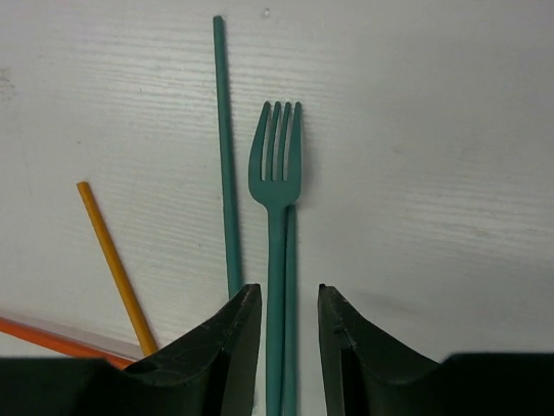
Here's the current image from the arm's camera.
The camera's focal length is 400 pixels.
Question: Could you work out how far sideways the hand needs to shift to line up with the teal fork at 274,178? Use mm.
Answer: Centering the tool tip on the teal fork at 274,178 calls for a sideways translation of 6 mm left.

Question: How far away from the viewer does the teal fork at 274,178 sit? Use mm.
Answer: The teal fork at 274,178 lies at roughly 180 mm from the camera.

Question: left or right of the gripper, the yellow-orange stick at 112,265?
Answer: Relative to the end effector, the yellow-orange stick at 112,265 falls on the left.

Question: How far ahead of your fingertips is the yellow-orange stick at 112,265, counting only the way the gripper faces? Use mm.
Answer: The gripper's remaining advance to be level with the yellow-orange stick at 112,265 is 37 mm.

